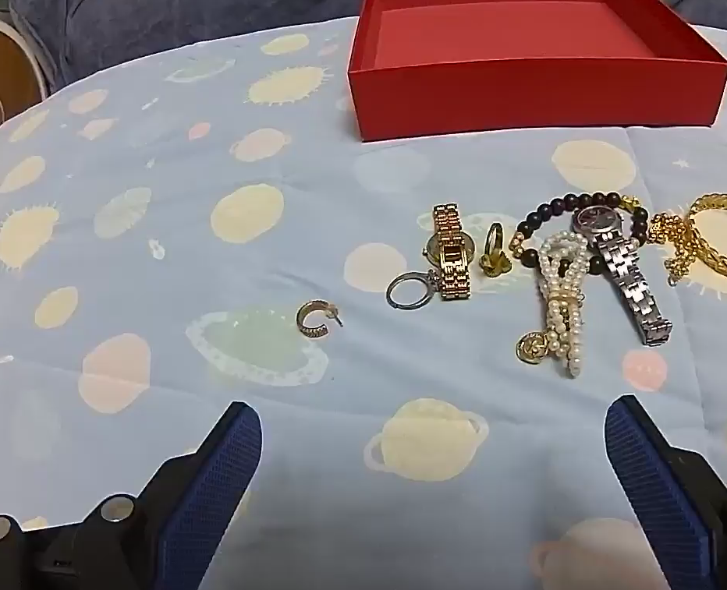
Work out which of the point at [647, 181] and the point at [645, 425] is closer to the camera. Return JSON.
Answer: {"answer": "point at [645, 425]"}
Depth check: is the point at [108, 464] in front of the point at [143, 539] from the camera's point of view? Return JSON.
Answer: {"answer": false}
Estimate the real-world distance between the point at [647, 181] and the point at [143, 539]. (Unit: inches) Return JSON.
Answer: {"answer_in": 10.7}
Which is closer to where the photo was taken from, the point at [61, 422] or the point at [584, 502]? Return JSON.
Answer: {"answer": "point at [584, 502]"}
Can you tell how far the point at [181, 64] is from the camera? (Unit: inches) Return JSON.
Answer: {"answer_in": 17.1}
